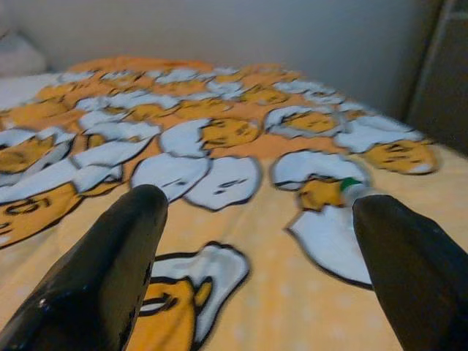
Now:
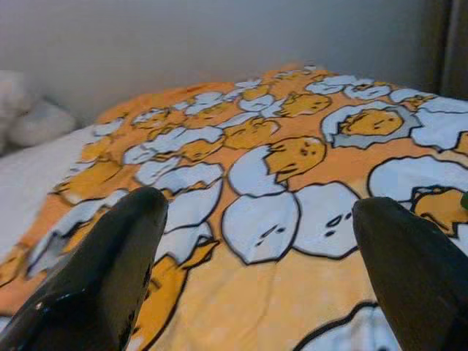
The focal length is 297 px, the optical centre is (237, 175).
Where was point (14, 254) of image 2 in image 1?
out of view
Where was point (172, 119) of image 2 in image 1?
[140, 83]
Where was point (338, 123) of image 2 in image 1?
[283, 117]
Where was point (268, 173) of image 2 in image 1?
[198, 141]
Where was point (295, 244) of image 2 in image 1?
[186, 195]
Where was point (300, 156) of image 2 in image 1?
[234, 134]
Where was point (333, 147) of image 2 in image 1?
[266, 133]
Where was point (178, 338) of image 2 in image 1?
[45, 243]
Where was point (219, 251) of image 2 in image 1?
[119, 190]
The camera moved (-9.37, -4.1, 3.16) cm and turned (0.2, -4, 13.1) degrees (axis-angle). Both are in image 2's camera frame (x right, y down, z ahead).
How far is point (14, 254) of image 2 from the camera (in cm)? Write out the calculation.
In image 1: out of view, so can't triangulate
Depth ≈ 44.5 cm
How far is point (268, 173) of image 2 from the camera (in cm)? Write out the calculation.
In image 1: (198, 141)
Lens distortion: small
Corrected for the turn = (198, 141) rotated by (-0.2, 4, -13.1) degrees = (212, 150)
Parallax in x = 212 - 268 = -56 px
Pixels from centre = 212 - 237 = -25 px
Depth = (focal length × move right - pixels from centre × move ahead) / parallax = (297 × (-9.37) - (-25) × 3.16) / (-56) = (-2782.89 - (-79)) / (-56) = -2703.89 / (-56) = 48.3 cm
